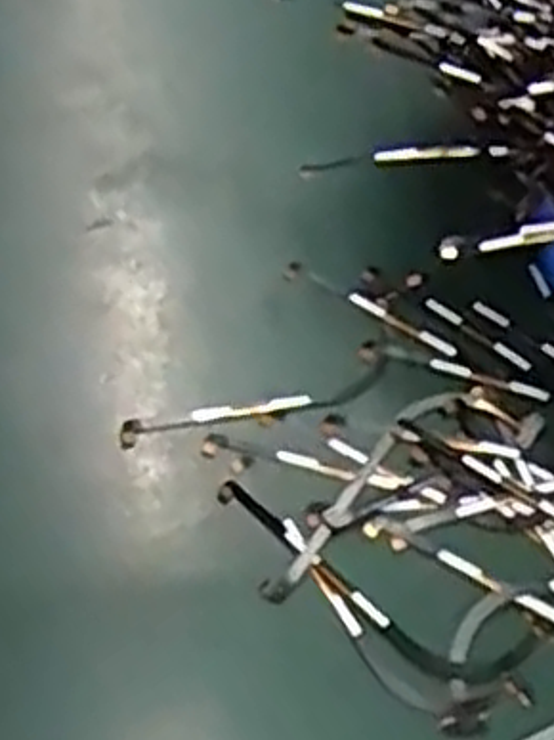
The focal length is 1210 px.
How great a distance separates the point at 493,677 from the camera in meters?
0.313

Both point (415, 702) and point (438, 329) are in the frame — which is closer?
point (415, 702)

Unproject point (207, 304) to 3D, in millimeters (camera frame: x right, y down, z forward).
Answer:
(-20, -19, 346)

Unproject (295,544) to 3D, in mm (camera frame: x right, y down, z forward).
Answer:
(4, 43, 316)

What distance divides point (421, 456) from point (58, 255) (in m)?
0.122

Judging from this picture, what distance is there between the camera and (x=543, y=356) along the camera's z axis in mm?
351

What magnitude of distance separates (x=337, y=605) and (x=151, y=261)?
10.8cm

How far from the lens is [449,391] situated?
34.2cm

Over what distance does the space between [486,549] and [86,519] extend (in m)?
0.102

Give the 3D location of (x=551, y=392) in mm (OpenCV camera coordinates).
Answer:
(74, 5, 348)

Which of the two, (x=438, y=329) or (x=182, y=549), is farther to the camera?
(x=438, y=329)

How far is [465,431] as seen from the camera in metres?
0.337

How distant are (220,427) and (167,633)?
0.178 feet

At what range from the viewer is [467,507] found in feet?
1.078

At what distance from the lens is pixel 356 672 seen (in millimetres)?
307

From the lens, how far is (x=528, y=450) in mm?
338

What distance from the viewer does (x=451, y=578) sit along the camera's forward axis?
1.050ft

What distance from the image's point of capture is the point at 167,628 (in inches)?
12.07

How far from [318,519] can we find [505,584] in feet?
0.159

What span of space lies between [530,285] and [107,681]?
161 mm
